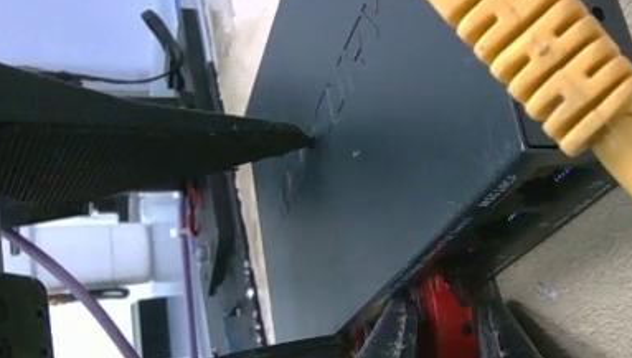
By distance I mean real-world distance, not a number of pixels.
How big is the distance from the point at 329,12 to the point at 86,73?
0.72 meters

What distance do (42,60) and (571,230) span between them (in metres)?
0.77

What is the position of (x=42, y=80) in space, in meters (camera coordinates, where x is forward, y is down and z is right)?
(0.160, -0.019, -0.054)

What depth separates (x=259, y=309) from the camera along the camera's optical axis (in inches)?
15.25

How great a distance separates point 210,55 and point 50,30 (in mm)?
345

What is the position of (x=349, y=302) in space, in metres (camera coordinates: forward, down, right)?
(0.159, 0.027, 0.008)

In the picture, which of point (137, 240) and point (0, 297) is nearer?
point (0, 297)

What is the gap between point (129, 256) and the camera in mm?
900

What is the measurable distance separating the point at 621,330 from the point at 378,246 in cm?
5.0

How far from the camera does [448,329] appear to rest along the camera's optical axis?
133 millimetres

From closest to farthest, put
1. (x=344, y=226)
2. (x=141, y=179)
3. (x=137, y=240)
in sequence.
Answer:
(x=344, y=226)
(x=141, y=179)
(x=137, y=240)

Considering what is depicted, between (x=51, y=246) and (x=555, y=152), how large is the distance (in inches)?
33.93

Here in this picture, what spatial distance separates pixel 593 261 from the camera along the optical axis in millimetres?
115

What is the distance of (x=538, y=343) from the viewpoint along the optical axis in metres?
0.13

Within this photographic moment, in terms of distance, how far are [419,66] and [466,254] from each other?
0.04 meters

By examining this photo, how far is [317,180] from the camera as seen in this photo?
17.7 cm

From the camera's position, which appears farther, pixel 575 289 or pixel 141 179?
pixel 141 179

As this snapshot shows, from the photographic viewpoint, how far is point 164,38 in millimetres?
531

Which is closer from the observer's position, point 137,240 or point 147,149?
point 147,149

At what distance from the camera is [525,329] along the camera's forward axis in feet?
0.45

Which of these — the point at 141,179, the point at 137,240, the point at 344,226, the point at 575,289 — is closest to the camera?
the point at 575,289

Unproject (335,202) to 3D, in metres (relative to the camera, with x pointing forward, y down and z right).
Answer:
(0.165, 0.005, 0.005)

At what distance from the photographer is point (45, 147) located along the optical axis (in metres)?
0.16
